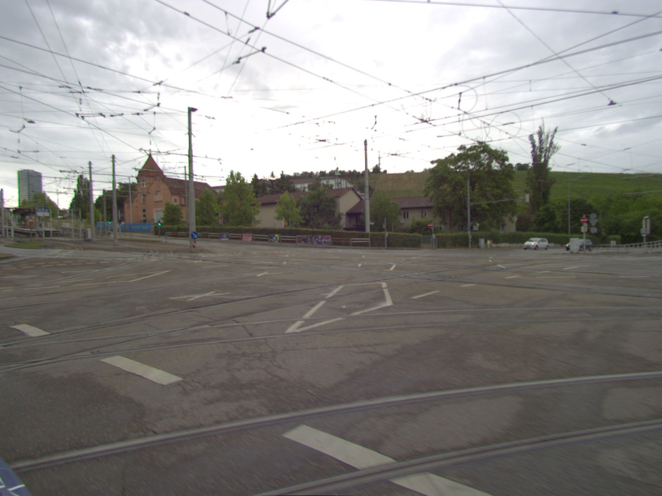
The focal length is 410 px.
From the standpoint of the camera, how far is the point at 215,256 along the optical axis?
1356 centimetres

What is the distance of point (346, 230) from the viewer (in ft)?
157

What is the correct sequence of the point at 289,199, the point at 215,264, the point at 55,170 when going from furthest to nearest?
the point at 289,199 → the point at 55,170 → the point at 215,264

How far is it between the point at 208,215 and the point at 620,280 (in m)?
58.7

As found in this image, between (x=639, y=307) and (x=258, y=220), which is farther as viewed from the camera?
(x=258, y=220)

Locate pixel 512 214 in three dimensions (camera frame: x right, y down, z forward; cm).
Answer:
(2719, -496, 6366)

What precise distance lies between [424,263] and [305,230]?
3204cm

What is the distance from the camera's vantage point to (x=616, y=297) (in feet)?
24.7

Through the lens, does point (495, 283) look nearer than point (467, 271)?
Yes

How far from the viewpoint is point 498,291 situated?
7795 millimetres

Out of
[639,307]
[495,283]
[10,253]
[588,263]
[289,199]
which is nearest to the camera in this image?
[639,307]

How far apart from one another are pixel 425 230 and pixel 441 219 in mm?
12275

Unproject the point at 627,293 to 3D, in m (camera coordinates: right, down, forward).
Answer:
(5.63, 0.84, 8.17)

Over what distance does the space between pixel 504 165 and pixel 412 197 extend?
50.2 ft

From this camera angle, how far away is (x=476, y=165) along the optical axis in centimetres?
6210

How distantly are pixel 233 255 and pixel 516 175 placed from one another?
58349mm

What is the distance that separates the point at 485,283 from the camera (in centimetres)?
878

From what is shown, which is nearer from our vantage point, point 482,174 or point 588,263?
point 588,263

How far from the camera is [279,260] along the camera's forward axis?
12.9 metres

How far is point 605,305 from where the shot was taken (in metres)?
6.78

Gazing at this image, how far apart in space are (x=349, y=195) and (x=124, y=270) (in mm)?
66254

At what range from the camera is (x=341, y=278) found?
8918 mm

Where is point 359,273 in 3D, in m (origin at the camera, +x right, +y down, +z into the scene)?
(0.67, 0.60, 9.92)
